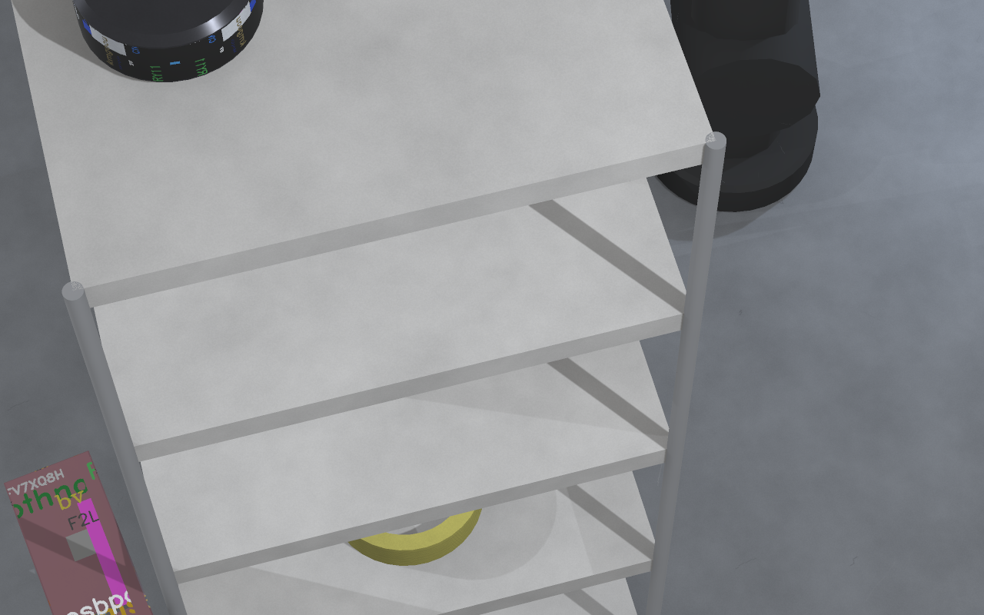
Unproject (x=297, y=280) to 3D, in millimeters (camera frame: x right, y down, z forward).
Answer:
(-98, -14, 1226)

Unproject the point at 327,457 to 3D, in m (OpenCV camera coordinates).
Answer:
(-0.091, 0.084, 1.351)

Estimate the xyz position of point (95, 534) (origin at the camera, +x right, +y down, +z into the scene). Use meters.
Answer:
(-0.223, 0.128, 1.367)

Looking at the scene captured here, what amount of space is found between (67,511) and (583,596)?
1.361ft

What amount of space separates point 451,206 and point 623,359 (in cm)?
33.4

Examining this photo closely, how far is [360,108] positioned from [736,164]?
74.3cm

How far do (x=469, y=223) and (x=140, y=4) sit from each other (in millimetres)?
239

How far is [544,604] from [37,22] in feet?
2.20

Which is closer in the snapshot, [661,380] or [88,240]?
[88,240]

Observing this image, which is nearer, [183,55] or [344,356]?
[183,55]

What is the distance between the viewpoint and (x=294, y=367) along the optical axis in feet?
3.94

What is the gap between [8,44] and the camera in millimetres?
1892

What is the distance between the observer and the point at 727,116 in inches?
67.51

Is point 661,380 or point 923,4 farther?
point 923,4

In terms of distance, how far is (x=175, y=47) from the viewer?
106.9cm

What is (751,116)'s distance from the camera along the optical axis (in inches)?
67.56

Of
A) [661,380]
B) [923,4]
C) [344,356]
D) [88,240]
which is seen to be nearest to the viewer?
[88,240]

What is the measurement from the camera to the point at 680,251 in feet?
5.89

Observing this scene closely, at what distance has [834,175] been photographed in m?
1.83

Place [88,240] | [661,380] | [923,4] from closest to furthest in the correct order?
1. [88,240]
2. [661,380]
3. [923,4]

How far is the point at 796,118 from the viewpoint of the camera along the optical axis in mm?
1720

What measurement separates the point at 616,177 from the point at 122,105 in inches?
8.79

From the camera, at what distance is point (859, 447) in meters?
1.72
